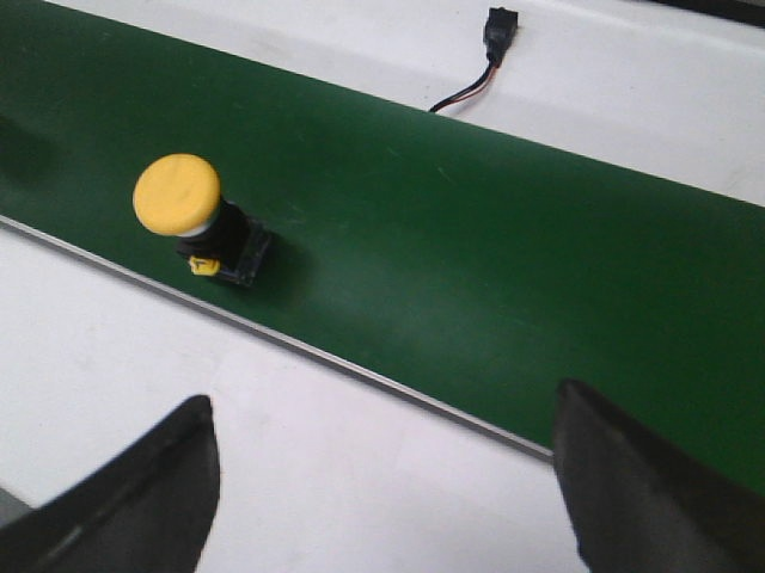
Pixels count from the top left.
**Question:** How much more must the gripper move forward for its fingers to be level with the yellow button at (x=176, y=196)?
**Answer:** Roughly 151 mm.

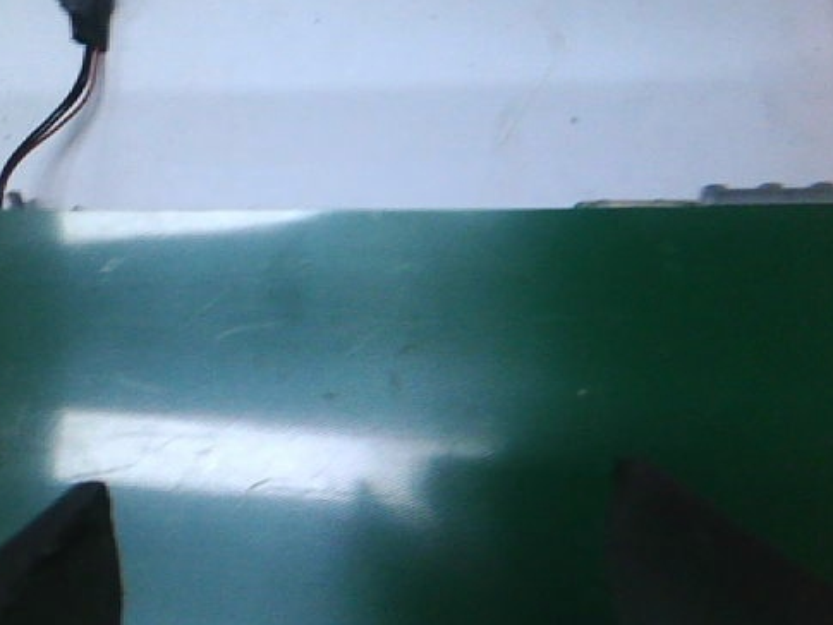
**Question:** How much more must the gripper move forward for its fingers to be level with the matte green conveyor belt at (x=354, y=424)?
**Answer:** Roughly 112 mm.

